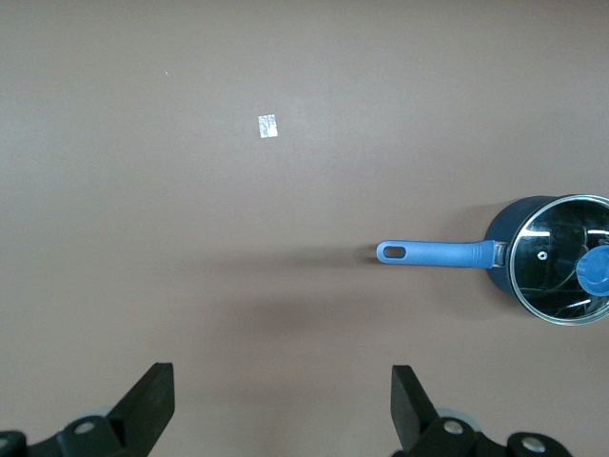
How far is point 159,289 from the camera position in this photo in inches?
22.13

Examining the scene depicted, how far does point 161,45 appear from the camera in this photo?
516mm

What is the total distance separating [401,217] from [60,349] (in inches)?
22.38

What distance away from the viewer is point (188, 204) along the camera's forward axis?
545mm

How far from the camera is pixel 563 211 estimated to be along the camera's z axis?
1.595 ft

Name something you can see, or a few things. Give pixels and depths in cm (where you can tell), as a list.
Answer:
- glass lid (561,262)
- pot (514,228): 47.6 cm

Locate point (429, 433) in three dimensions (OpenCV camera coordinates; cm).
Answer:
(3.4, 5.6, 10.3)

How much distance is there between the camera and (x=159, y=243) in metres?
0.553

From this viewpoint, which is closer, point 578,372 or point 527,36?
point 527,36

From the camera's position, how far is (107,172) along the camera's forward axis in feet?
1.770

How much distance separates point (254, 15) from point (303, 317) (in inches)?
17.38

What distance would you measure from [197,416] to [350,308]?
0.995 ft

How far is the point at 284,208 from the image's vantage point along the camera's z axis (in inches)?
21.46

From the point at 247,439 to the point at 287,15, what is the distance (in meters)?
0.647

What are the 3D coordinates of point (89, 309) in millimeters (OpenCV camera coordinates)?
(-337, 120, 567)

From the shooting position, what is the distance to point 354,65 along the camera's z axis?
51.8cm

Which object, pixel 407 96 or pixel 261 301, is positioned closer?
pixel 407 96

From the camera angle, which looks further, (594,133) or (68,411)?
(68,411)
